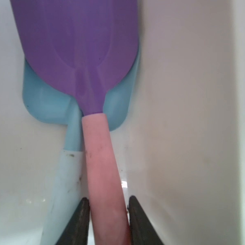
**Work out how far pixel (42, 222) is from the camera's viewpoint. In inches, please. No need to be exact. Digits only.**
4

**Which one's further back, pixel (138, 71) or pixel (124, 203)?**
pixel (138, 71)

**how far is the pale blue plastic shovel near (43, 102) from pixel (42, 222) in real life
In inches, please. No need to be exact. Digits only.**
3

